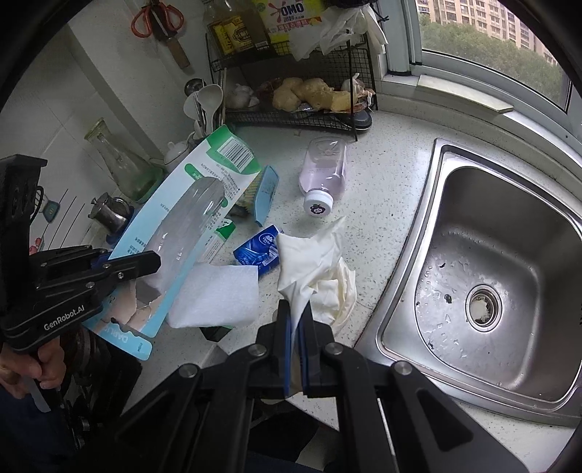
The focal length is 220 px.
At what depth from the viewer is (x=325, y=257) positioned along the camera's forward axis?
0.133 m

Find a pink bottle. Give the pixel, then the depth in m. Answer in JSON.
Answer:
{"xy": [324, 175], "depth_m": 0.300}

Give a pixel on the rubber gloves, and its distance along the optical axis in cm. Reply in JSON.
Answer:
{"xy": [313, 277], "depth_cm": 12.4}

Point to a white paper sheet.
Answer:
[215,295]

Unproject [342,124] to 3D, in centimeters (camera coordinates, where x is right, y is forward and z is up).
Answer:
(9.8, 36.7, 23.9)

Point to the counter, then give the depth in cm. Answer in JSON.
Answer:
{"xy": [386, 175], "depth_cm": 32.5}

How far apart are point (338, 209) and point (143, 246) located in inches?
10.35

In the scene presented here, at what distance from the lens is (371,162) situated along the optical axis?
1.137ft

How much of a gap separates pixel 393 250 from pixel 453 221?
0.888 ft

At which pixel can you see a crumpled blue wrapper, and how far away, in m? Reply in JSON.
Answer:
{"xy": [258, 249], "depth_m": 0.294}

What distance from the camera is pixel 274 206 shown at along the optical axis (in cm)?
35.9

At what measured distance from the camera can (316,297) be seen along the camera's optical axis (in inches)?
5.00

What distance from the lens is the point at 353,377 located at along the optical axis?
0.060 meters

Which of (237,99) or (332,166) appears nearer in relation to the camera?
(332,166)

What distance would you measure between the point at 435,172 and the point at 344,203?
6.90 inches

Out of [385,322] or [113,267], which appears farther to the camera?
[385,322]

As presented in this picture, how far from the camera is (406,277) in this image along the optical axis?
0.796ft

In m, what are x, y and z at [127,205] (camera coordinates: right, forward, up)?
(-0.419, 0.434, 0.110)

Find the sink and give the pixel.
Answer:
(509, 277)

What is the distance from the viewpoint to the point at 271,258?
285mm

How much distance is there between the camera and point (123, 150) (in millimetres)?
386

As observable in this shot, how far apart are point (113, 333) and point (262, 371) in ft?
0.501

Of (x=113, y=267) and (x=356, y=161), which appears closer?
(x=113, y=267)
